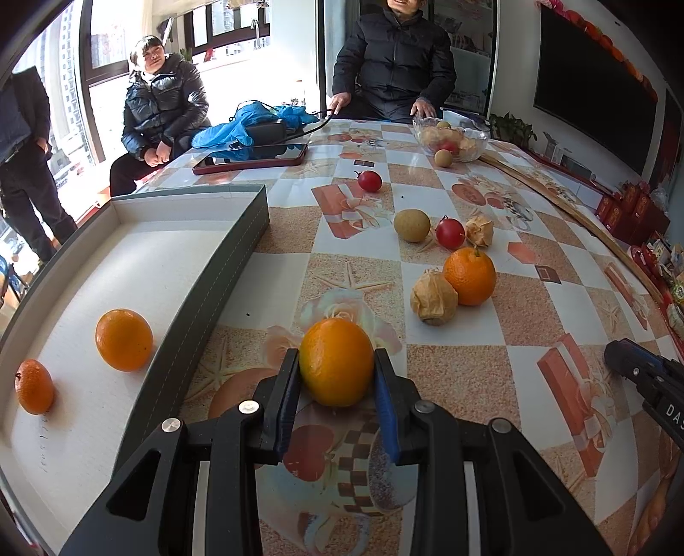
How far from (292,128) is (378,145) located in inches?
5.82

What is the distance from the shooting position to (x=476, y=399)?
0.111 metres

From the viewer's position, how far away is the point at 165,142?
2.984ft

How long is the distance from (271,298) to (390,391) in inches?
3.84

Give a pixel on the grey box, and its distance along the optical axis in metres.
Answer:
[240,252], 0.164 metres

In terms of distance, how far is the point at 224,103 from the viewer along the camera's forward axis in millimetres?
1111

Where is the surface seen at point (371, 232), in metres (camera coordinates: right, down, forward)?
(0.028, -0.046, 0.200)

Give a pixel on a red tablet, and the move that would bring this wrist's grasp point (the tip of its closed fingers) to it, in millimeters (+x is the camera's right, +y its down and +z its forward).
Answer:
(250,158), offset (-115, -216, 181)

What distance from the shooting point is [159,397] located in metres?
0.091

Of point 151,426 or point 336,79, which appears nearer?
point 151,426

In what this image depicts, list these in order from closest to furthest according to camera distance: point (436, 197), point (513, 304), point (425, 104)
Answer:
point (513, 304) → point (436, 197) → point (425, 104)

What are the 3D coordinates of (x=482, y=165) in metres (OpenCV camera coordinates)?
(0.235, -0.203, 0.339)

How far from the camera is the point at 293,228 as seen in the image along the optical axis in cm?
20.6

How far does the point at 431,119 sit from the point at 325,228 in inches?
13.45

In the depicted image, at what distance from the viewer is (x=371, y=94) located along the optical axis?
94.2 cm

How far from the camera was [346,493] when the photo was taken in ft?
0.277

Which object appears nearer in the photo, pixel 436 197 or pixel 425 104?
pixel 436 197

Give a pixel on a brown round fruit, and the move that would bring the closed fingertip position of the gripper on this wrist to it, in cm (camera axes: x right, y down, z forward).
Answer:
[411,226], offset (5.5, -8.3, 5.0)

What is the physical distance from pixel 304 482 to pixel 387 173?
30.2cm

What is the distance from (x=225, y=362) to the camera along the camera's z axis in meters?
0.127
